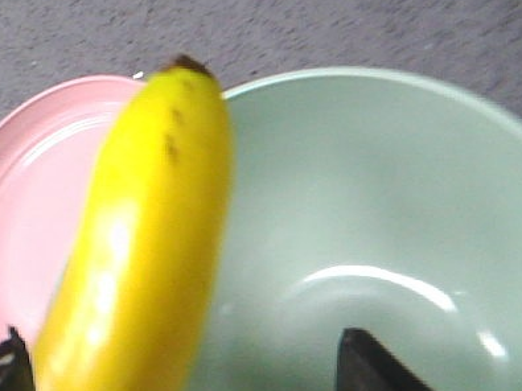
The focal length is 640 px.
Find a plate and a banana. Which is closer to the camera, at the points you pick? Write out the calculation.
Plate: pixel (12, 233), depth ≈ 42.1 cm
Banana: pixel (144, 272), depth ≈ 14.8 cm
Comparison: 14.8 < 42.1
Closer: banana
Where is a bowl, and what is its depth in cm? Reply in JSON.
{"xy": [381, 299], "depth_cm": 27.6}
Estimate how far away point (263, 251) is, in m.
0.293
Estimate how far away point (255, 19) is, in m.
0.395
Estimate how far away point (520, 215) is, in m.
0.205
